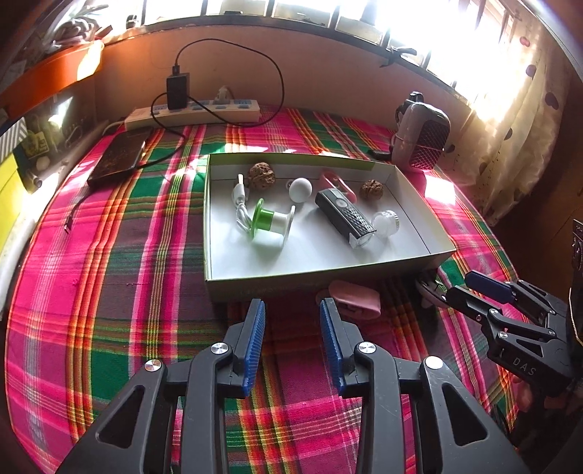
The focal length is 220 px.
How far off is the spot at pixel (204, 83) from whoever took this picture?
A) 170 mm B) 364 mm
B
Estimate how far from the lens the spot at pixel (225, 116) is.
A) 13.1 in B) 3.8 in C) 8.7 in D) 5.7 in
A
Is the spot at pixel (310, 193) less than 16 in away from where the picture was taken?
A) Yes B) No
A
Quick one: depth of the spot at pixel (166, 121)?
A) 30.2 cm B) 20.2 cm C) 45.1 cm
A
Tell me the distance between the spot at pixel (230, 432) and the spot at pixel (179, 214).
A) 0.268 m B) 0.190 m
B
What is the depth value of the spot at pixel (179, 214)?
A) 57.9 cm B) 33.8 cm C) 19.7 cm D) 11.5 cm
C
